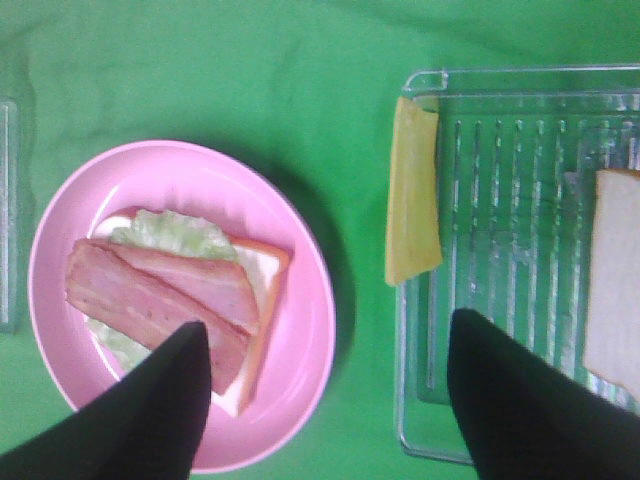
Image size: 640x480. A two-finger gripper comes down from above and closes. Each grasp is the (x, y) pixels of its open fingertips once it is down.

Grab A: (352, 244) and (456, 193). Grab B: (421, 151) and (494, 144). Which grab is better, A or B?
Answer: A

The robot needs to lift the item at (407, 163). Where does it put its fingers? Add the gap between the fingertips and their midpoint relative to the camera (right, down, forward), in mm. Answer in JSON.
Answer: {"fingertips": [[371, 185], [439, 181]], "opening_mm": 35, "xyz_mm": [44, -20, 256]}

